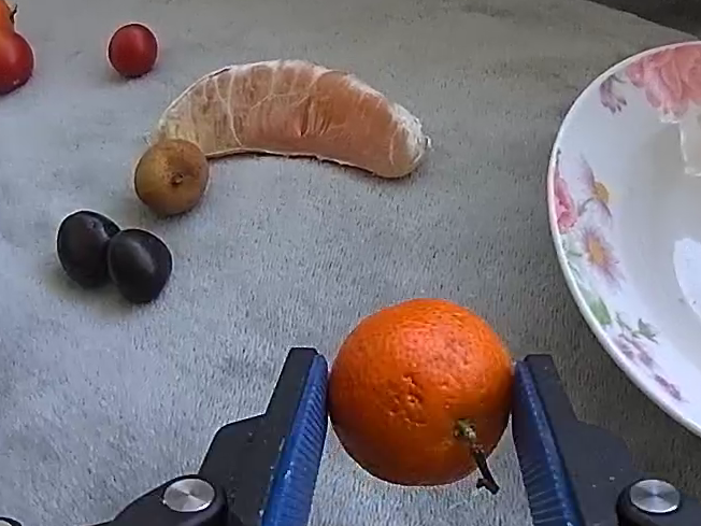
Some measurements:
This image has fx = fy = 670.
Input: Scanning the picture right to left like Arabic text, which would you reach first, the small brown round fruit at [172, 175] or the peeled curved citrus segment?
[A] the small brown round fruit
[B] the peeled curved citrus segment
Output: B
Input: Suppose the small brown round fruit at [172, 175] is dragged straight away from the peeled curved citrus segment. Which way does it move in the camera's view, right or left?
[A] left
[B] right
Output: A
